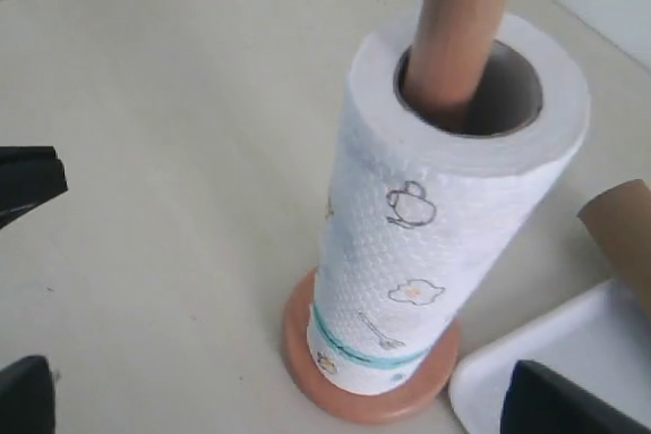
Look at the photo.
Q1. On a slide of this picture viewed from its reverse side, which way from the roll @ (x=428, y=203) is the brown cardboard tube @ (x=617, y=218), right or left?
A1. left

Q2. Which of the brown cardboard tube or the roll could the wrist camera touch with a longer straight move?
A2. the brown cardboard tube

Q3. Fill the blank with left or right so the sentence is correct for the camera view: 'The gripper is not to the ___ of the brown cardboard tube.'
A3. right

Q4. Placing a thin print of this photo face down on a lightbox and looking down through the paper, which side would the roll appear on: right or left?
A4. left

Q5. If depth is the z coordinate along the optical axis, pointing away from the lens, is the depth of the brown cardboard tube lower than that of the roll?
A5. no

